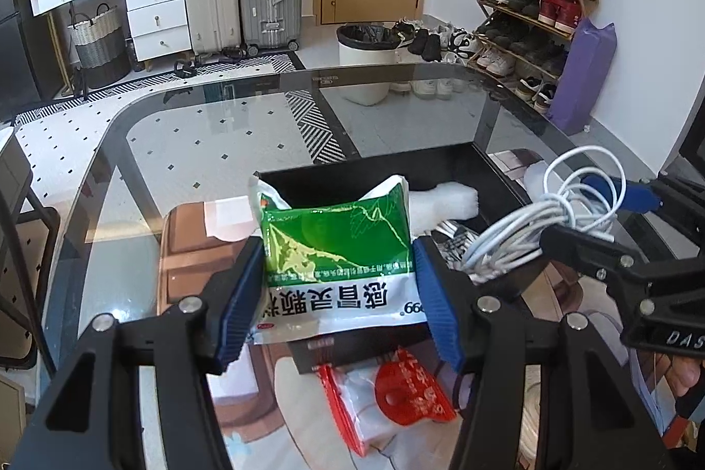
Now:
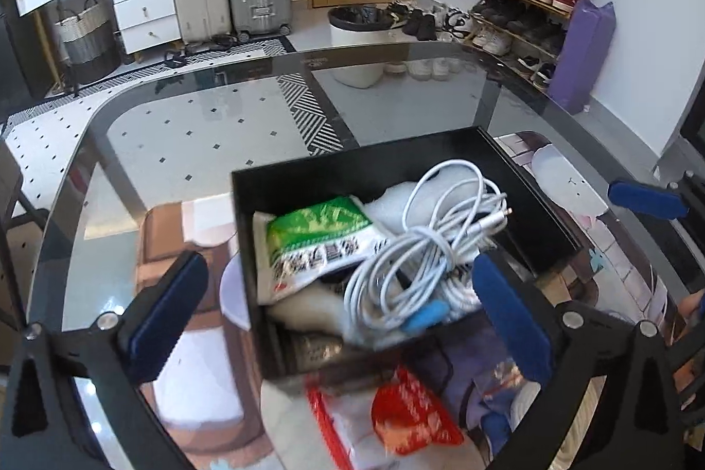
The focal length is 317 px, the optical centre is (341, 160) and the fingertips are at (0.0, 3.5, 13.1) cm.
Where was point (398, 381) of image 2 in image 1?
[398, 360]
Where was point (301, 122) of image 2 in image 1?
[308, 136]
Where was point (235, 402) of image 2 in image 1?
[252, 378]
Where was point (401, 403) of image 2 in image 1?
[401, 378]
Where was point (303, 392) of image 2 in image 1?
[315, 368]
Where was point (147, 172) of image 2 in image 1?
[157, 178]
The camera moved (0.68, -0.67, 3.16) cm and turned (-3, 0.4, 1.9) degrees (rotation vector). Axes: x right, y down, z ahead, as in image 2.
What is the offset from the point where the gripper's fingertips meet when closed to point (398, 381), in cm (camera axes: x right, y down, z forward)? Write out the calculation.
Match in image 1: (398, 360)
Lens distortion: too large to triangulate
Depth by eye ≈ 13.5 cm
Right of the camera ≈ 3.0 cm
Down from the camera ≈ 11.6 cm
Offset = (right, down, depth) − fingertips = (3.0, 11.6, 13.5) − (0.0, 3.5, 13.1) = (3.0, 8.1, 0.4) cm
Would closing now pinch that exact spot? no
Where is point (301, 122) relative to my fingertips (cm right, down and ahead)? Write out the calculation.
Match in image 1: (308, 136)
Lens distortion: small
Without the rotation = (308, 136) rotated by (3, -0.4, -1.9) degrees = (305, 120)
Shift in x = 305 − 301 = 4 px, too small to triangulate
Depth by eye ≈ 35.4 cm
Right of the camera = (x − centre x) × depth ÷ focal length = (301 − 341) × 35.4 ÷ 317 = -4.5 cm
Down from the camera = (y − centre y) × depth ÷ focal length = (122 − 160) × 35.4 ÷ 317 = -4.2 cm
Offset = (right, down, depth) − fingertips = (-4.5, -4.2, 35.4) − (0.0, 3.5, 13.1) = (-4.5, -7.7, 22.3) cm
Would closing now pinch that exact spot? no
